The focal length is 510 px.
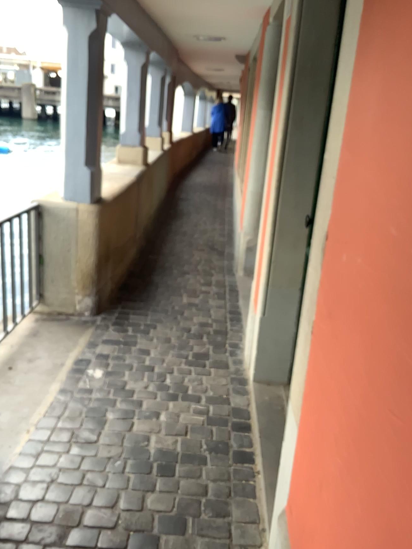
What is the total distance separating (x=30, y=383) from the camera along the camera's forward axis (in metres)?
2.55

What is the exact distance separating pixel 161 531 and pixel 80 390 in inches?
37.7

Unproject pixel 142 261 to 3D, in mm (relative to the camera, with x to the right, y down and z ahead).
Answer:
(-569, -116, 4591)

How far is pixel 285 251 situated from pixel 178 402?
88 cm

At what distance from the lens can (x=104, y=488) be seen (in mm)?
1894

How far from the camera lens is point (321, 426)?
1080 mm

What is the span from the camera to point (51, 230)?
319cm

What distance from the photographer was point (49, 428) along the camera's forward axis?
2208 millimetres

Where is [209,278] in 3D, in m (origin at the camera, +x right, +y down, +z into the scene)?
(0.03, 0.03, 4.20)

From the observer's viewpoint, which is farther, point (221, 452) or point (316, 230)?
point (221, 452)

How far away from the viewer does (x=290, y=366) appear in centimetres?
250

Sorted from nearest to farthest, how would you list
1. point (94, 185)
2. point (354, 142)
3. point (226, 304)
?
point (354, 142)
point (94, 185)
point (226, 304)

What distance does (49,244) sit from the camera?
127 inches

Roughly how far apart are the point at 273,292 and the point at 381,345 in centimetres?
171

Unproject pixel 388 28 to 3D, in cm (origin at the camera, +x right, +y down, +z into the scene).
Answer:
(30, -41, 85)

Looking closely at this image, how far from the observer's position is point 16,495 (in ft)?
5.99

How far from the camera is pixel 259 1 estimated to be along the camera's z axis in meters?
3.57

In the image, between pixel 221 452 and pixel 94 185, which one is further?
pixel 94 185

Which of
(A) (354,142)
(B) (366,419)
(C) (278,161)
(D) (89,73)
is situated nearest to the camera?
(B) (366,419)

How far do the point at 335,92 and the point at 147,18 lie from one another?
340 cm

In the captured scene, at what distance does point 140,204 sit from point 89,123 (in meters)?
1.68

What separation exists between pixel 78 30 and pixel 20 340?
5.91ft

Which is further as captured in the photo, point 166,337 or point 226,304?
point 226,304
